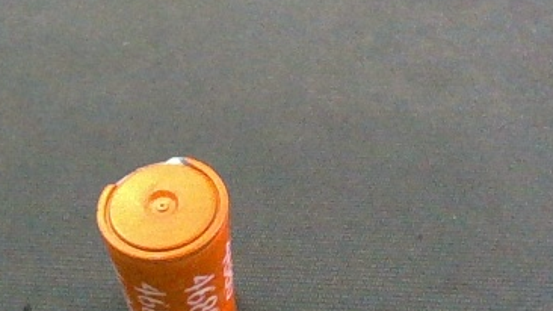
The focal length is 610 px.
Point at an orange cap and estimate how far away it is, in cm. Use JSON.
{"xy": [168, 263], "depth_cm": 20.0}
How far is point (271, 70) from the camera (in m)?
0.403
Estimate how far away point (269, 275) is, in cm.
28.7
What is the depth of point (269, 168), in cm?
33.7
